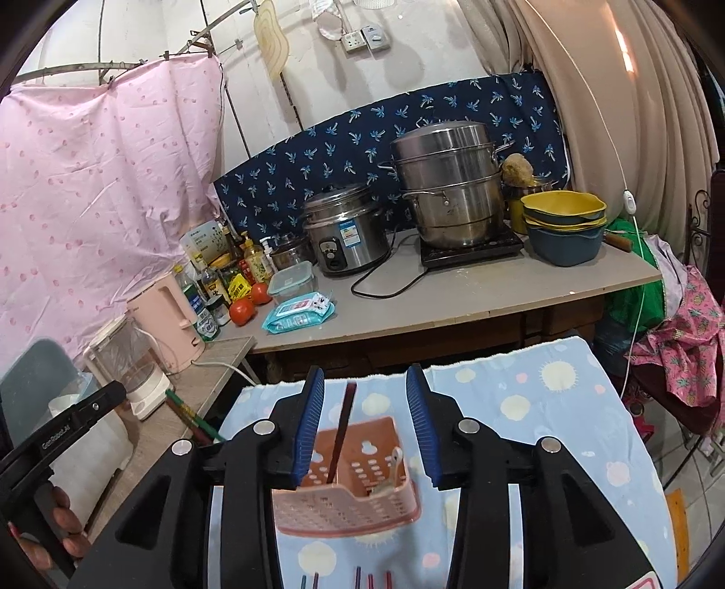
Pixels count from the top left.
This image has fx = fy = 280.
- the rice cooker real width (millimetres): 235
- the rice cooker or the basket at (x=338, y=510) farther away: rice cooker
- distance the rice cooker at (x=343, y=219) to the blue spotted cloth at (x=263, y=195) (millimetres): 522
